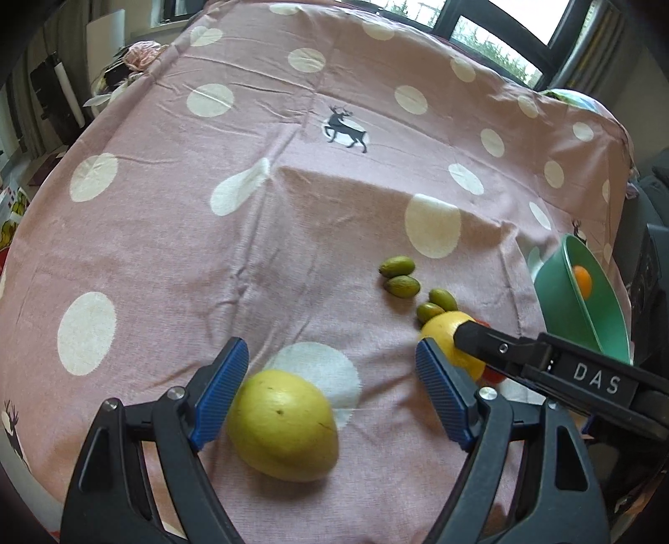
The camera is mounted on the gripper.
**At what distance from the camera does the spot at pixel [484, 331] appear? Round it. Tell me briefly.**
Depth: 0.12 m.

**At what distance from the camera does the big yellow lemon at [284, 423] appear? Round it. Tell me briefly.**
Depth: 0.09 m.

**At what distance from the camera does the pink cloth at [209, 230] appear? Round it. Tell me briefly.**
Depth: 0.19 m.

**At what distance from the camera does the spot at pixel [438, 427] appear? Round it. Tell me briefly.**
Depth: 0.15 m.

**At what distance from the camera does the spot at pixel [406, 485] appear? Round it. Tell me briefly.**
Depth: 0.12 m.

**At what distance from the camera does the spot at pixel [259, 237] appear? Round it. Tell me briefly.**
Depth: 0.17 m.

**Give me the depth of the spot at pixel [447, 168]. Round it. Tell me briefly.**
The depth is 0.34 m.

